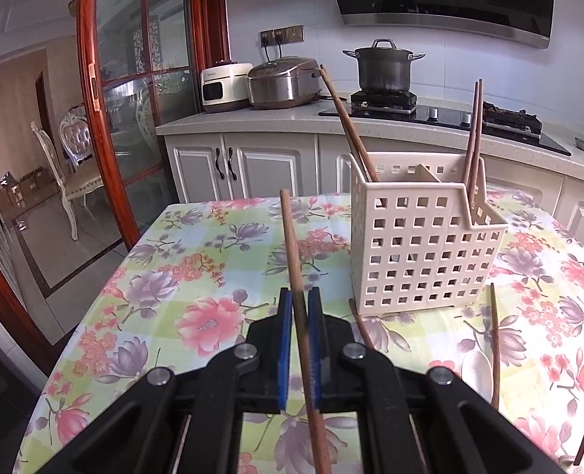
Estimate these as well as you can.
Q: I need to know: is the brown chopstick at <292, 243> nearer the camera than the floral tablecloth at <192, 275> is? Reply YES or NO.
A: YES
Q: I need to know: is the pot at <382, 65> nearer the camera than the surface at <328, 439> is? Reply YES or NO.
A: NO
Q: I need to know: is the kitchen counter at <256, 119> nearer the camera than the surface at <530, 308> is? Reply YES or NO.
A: NO
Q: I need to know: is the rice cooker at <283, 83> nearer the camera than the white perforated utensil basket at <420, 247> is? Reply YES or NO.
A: NO
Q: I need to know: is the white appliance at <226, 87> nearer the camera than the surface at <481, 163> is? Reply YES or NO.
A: NO
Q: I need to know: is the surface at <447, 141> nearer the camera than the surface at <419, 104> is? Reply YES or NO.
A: YES
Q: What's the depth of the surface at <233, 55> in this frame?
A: 54.3 in
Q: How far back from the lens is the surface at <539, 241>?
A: 13.5 in
